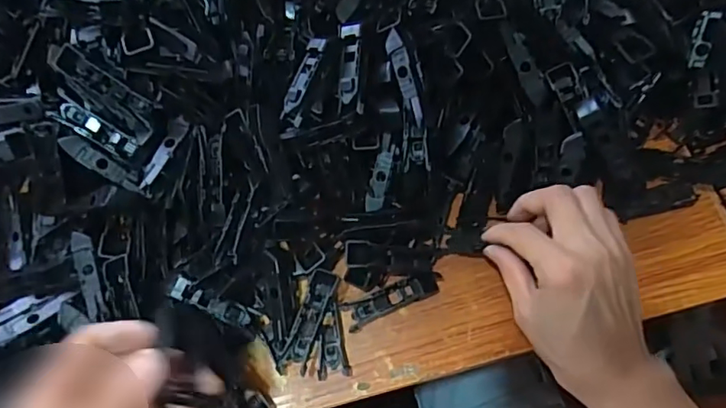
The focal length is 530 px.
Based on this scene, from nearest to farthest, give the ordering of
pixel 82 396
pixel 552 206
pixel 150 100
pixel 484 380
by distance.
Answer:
pixel 82 396
pixel 552 206
pixel 150 100
pixel 484 380

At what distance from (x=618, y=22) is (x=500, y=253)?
0.582ft

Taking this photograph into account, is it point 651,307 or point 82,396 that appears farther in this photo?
point 651,307

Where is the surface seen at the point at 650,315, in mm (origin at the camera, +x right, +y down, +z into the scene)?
(205, 79, 378)

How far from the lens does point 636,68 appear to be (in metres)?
0.362

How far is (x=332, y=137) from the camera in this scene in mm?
370

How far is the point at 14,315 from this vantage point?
348 millimetres

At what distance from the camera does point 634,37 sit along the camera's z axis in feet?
1.152

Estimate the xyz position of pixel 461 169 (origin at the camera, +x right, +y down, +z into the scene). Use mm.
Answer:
(71, -25, 386)

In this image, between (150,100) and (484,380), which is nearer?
(150,100)

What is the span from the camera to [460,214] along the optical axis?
395 millimetres

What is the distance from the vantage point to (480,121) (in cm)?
38.0

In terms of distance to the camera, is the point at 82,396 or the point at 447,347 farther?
the point at 447,347

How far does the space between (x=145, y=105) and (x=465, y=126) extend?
21.9 centimetres

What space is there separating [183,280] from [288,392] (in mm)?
102

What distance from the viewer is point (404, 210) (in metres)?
0.381

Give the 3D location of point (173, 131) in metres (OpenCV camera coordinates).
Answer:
(-0.130, -0.049, 0.363)

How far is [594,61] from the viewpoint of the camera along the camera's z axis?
373mm

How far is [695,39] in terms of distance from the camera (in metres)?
0.374

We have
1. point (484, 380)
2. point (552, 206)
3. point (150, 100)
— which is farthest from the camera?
point (484, 380)

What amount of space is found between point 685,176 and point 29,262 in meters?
0.477

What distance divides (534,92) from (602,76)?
4.8cm

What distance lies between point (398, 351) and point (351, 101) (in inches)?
6.80
